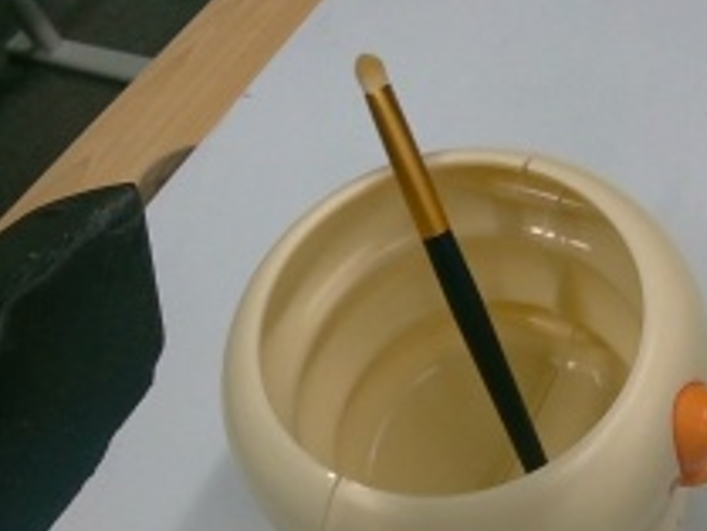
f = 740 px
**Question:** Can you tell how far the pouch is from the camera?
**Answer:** no pouch in this image

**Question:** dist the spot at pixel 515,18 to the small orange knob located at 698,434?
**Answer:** 27.5 cm

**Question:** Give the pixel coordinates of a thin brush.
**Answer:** 448,258

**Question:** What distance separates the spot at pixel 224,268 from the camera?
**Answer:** 30.8 cm

